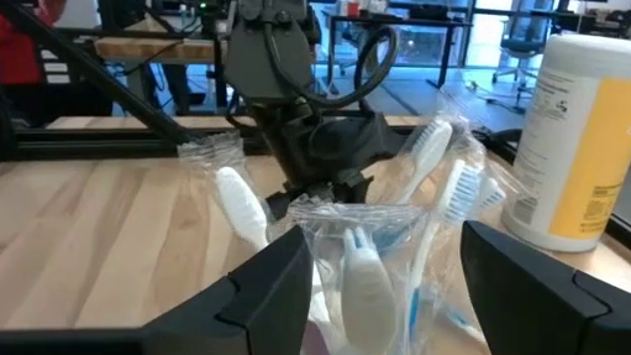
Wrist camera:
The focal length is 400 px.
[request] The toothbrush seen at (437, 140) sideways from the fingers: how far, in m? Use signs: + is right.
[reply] +0.032
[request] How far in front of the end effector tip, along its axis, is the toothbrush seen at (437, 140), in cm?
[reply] 11.4
